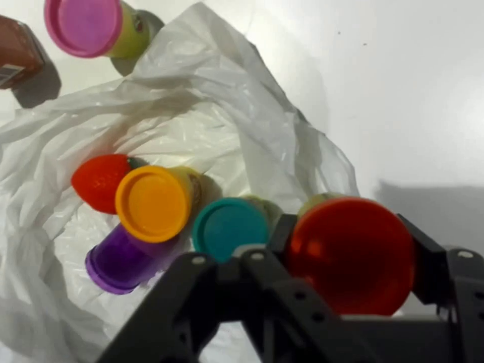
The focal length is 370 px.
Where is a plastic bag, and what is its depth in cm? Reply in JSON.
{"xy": [198, 112], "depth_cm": 28.0}
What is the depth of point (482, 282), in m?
0.102
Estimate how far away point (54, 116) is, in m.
0.260
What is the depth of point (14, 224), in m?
0.293
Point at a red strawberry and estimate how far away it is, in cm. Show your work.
Position in the image: (98, 177)
Edges: (90, 206), (107, 154)
Apparent size = sqrt((107 - 90)**2 + (206 - 154)**2) = 55 px
Physical size ~ 3.9 cm
Depth = focal length * physical size / apparent size = 370 * 3.9 / 55 = 26.2 cm
